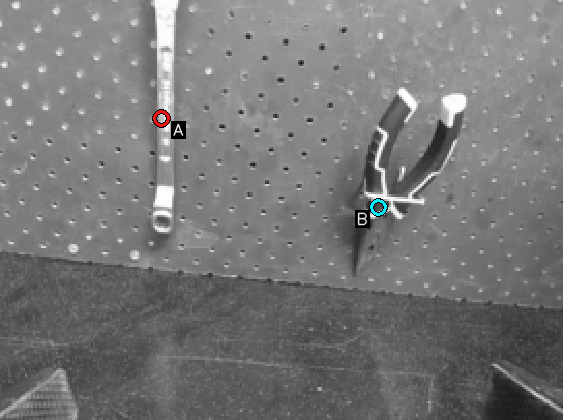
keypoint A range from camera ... 0.31 m
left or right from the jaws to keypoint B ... right
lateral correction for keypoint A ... 0.09 m left
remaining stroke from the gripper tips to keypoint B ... 0.23 m
